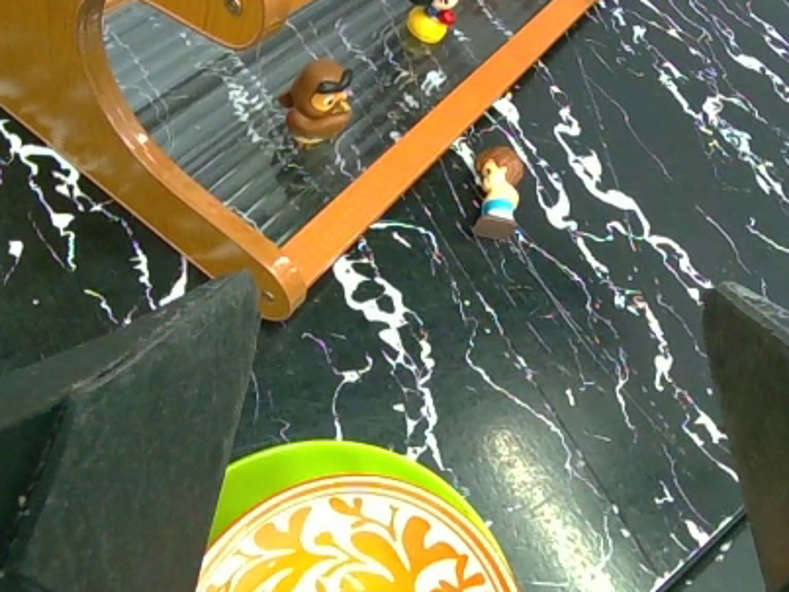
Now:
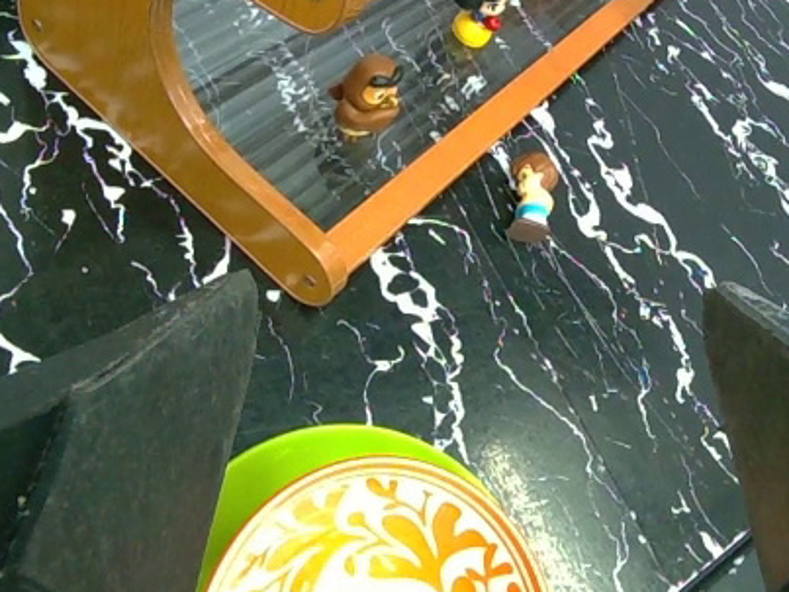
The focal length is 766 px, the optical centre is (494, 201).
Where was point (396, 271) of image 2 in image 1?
[360, 278]
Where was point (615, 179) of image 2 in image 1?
[584, 166]
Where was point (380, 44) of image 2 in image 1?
[334, 45]
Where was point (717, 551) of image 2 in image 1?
[703, 539]
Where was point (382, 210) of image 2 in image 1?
[342, 217]
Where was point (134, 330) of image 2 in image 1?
on the gripper
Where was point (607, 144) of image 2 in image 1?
[574, 131]
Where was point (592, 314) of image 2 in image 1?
[565, 307]
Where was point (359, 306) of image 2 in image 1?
[323, 317]
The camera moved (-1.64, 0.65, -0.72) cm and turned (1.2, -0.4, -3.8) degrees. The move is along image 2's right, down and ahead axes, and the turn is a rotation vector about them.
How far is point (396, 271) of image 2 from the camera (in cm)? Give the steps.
Match in image 1: (360, 278)
Lens distortion: small
Corrected for the turn = (360, 278) rotated by (-1.2, 0.4, 3.8) degrees = (360, 285)
Shift in x = 360 - 396 = -36 px
Pixels from centre = 360 - 494 = -134 px
Depth = (focal length * move right - pixels from centre * move ahead) / shift = (766 * (-1.64) - (-134) * (-0.72)) / (-36) = (-1256.24 - 96.48) / (-36) = -1352.72 / (-36) = 37.6 cm
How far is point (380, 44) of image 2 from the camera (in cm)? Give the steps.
Match in image 1: (334, 45)
Lens distortion: small
Corrected for the turn = (334, 45) rotated by (-1.2, 0.4, 3.8) degrees = (350, 52)
Shift in x = 350 - 380 = -30 px
Pixels from centre = 350 - 494 = -144 px
Depth = (focal length * move right - pixels from centre * move ahead) / shift = (766 * (-1.64) - (-144) * (-0.72)) / (-30) = (-1256.24 - 103.68) / (-30) = -1359.92 / (-30) = 45.3 cm
